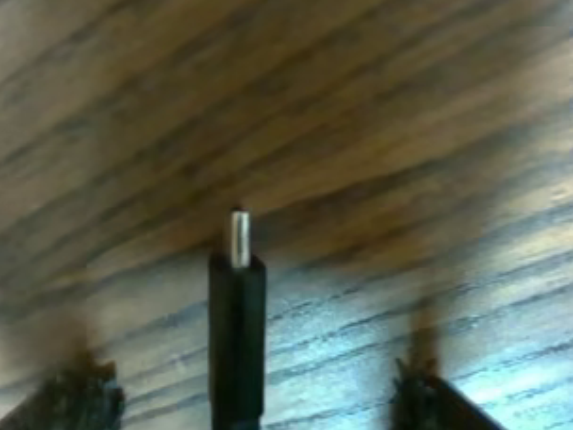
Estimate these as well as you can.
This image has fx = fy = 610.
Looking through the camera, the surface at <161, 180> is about 8.4 cm away.
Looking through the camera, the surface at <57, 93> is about 7.8 cm away.
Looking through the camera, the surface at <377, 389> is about 10.0 cm away.
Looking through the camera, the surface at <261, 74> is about 7.7 cm away.
